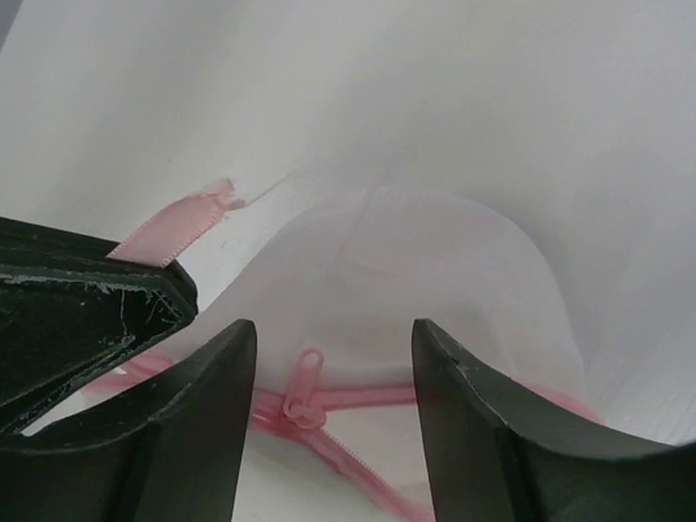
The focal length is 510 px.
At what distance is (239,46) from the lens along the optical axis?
0.367 m

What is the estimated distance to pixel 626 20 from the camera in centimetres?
26.2

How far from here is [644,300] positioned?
24.6 centimetres

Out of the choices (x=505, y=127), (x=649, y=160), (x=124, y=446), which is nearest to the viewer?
(x=124, y=446)

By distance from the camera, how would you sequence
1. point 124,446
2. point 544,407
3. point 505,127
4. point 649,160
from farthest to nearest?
point 505,127 > point 649,160 > point 544,407 > point 124,446

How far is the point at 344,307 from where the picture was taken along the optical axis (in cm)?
31.6

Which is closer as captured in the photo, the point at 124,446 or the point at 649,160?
the point at 124,446

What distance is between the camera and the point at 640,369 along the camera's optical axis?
0.244 meters

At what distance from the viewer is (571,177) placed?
0.870 feet

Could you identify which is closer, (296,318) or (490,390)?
(490,390)

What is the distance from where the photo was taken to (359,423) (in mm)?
303

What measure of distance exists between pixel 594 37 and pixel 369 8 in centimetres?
13.7

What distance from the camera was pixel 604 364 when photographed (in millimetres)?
251

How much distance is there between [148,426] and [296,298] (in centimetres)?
25.6

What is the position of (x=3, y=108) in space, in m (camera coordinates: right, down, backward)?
(-0.332, -0.147, -0.483)

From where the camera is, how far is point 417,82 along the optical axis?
306 mm

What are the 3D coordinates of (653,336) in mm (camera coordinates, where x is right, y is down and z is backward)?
(147, 36, -243)

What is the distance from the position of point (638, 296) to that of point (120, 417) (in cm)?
24.5

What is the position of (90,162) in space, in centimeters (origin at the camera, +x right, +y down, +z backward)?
(-21.6, -8.2, -42.2)

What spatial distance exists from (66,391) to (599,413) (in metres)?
0.238

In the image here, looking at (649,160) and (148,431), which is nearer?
(148,431)

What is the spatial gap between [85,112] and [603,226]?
1.346ft

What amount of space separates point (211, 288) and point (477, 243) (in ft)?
0.606
